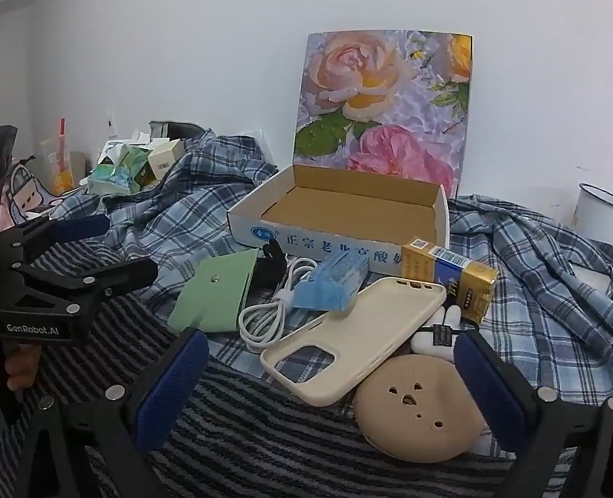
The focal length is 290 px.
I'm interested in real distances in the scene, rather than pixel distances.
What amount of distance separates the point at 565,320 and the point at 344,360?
0.219 metres

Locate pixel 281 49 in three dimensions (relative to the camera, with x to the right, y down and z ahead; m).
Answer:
(-0.058, -0.409, 0.497)

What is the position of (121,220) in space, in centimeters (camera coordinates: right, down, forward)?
(-28.5, -4.2, 38.2)

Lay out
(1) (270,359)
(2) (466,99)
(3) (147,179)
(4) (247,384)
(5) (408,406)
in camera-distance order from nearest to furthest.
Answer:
(5) (408,406), (4) (247,384), (1) (270,359), (2) (466,99), (3) (147,179)

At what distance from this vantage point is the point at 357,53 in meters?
0.419

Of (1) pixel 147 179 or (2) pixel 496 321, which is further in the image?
(1) pixel 147 179

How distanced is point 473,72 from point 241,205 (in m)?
0.431

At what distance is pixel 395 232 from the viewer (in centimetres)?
35.5

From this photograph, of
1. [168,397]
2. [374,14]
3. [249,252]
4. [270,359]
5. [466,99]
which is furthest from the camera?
[374,14]

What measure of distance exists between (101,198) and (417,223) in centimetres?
52.2

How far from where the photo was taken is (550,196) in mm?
388

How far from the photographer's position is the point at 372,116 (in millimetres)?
439

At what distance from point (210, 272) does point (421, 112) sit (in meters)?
0.383

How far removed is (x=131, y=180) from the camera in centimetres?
46.4

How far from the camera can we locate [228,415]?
0.494 ft

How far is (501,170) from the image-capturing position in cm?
42.0

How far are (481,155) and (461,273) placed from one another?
1.129ft

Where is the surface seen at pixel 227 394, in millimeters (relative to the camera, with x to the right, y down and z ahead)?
(-51, 91, 162)

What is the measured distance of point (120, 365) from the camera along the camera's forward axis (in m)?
0.169

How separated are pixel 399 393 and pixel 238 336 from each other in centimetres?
13.3

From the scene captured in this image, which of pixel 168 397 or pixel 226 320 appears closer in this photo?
pixel 168 397

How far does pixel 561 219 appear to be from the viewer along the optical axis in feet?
1.285

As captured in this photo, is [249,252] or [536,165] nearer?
[249,252]
